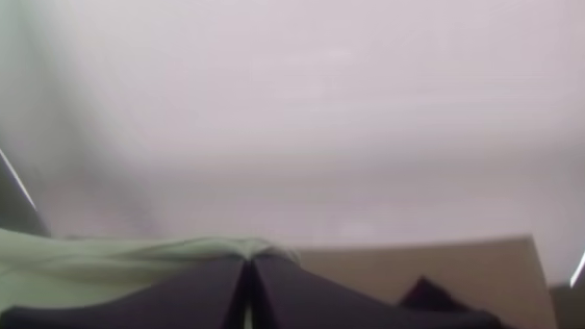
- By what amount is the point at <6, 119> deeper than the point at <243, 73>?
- ~9.0 in
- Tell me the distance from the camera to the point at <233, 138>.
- ~29.5 in
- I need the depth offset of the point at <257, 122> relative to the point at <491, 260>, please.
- ~5.3 in
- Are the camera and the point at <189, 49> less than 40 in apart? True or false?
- True
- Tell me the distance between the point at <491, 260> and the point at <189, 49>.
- ~27.7 in
